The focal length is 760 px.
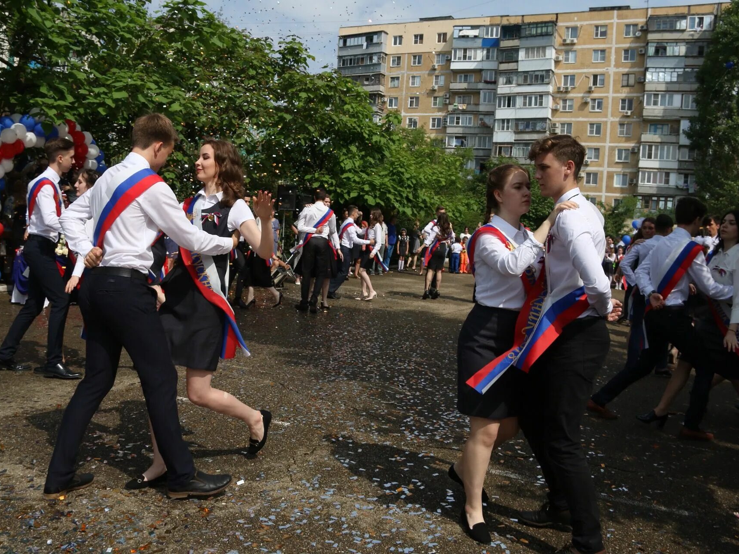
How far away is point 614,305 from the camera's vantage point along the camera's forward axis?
3.76 metres

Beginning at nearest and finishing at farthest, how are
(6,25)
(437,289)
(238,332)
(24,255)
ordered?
(238,332), (24,255), (6,25), (437,289)

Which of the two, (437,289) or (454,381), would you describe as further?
(437,289)

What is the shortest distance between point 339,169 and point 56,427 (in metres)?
19.6

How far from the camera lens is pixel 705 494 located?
16.3ft

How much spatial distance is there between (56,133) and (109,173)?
949 cm

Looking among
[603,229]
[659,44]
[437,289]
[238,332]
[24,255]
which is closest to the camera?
[603,229]

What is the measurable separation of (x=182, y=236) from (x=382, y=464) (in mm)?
2064

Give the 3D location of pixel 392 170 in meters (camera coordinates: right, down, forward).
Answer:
(0.79, -3.66, 26.09)

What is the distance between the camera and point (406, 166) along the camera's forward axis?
2674 cm

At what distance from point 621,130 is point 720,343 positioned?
7682 cm

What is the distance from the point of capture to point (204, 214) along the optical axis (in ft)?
15.2

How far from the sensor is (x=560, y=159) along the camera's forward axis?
3.87 m

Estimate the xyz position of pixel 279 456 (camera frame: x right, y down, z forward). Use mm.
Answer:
(-590, 1183, 4968)

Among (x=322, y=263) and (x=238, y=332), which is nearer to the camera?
(x=238, y=332)

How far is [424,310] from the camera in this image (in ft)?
49.3

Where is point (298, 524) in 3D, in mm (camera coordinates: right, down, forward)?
(-366, 1282, 3914)

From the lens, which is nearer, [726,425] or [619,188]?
[726,425]

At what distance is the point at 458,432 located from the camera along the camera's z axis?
19.4 feet

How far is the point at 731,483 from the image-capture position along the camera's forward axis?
5.28 metres

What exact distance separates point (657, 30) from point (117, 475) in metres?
80.3

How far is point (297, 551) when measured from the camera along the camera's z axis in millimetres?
3614

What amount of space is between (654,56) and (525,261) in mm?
78524
